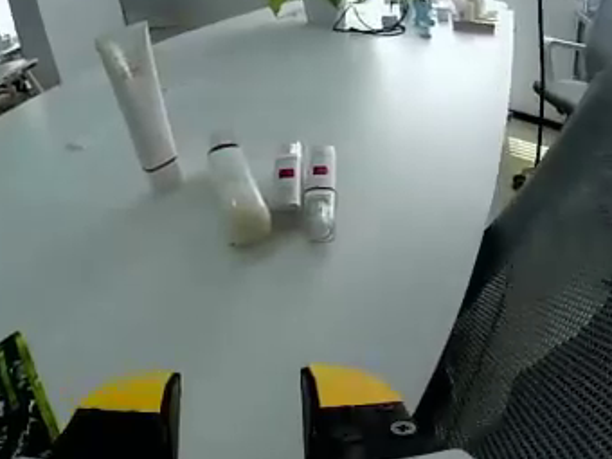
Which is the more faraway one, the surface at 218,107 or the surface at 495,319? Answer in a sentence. When the surface at 218,107 and the surface at 495,319 are compared by camera distance, the farther is the surface at 218,107.
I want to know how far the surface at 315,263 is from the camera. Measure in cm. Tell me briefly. The depth of the surface at 315,263 is 30.8 centimeters.
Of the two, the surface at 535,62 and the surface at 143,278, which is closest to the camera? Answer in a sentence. Of the surface at 143,278 and the surface at 535,62, the one nearer the lens is the surface at 143,278.
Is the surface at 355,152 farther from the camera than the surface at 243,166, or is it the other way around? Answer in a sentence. Out of the surface at 355,152 and the surface at 243,166, the one further from the camera is the surface at 355,152.
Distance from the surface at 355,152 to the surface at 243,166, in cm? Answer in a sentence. In the real scene, the surface at 243,166 and the surface at 355,152 are separated by 14.6 centimeters, point to point.
